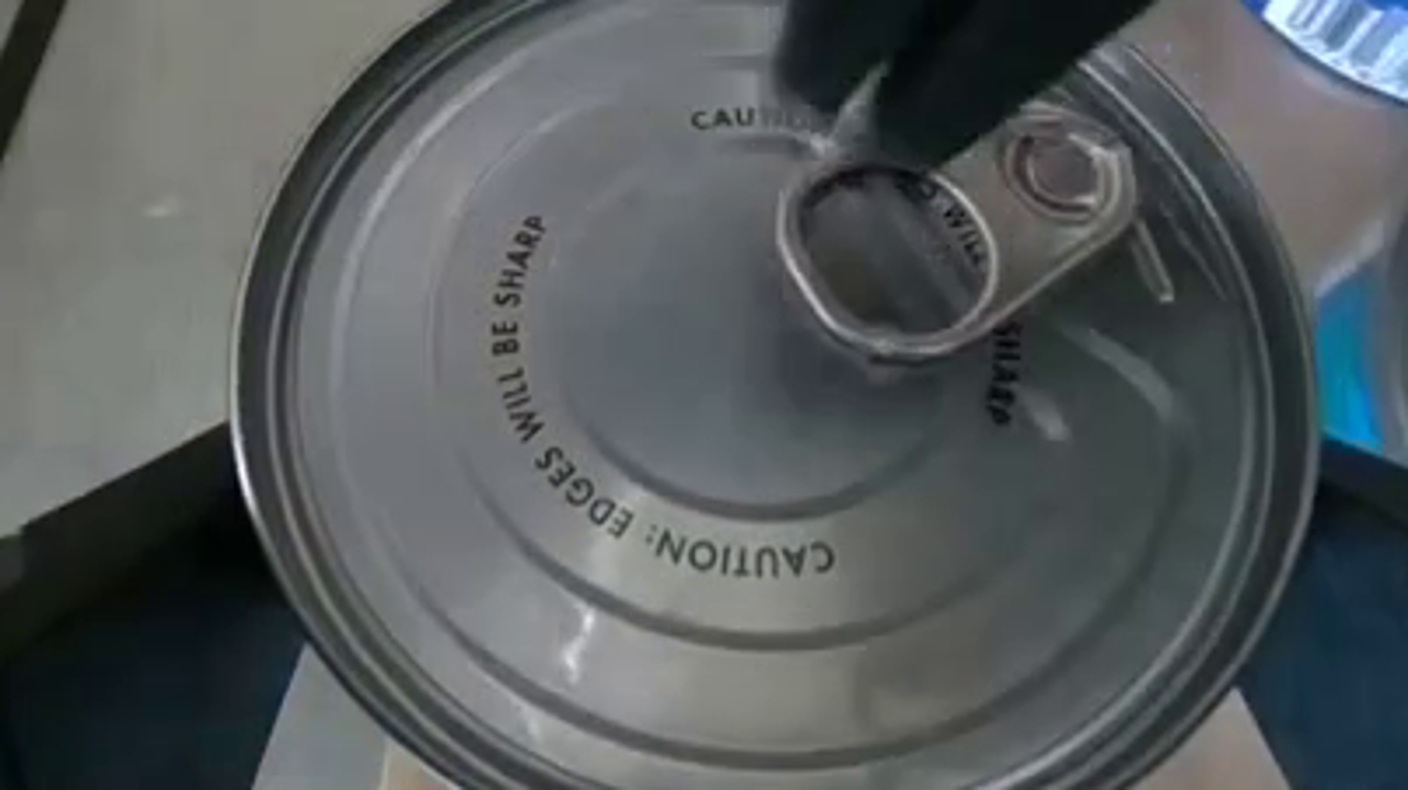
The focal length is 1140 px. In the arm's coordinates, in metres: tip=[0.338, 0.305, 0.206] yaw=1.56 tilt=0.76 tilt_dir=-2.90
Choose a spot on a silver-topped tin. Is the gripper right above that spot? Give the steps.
Silver-topped tin: at (787, 358)
Where the gripper would land: (757, 439)
Gap right in the picture ≈ 0.006 m
Gap up in the picture ≈ 0.000 m
Picture right, in the arm's axes = (cos(yaw), sin(yaw)) = (cos(1.56), sin(1.56)) = (0.011, 1.000)
Picture up, in the arm's axes = (-sin(yaw), cos(yaw)) = (-1.000, 0.011)
Move = gap right · picture right + gap up · picture up = 0.006 · (0.011, 1.000) + 0.000 · (-1.000, 0.011) = (0.000, 0.006) m
New position = tip + move = (0.338, 0.305) + (0.000, 0.006) = (0.338, 0.311) m
Length of the move = √(0.000² + 0.006²) = 0.006 m
Lined up (within 0.02 m)? 0.006 < 0.02, so yes
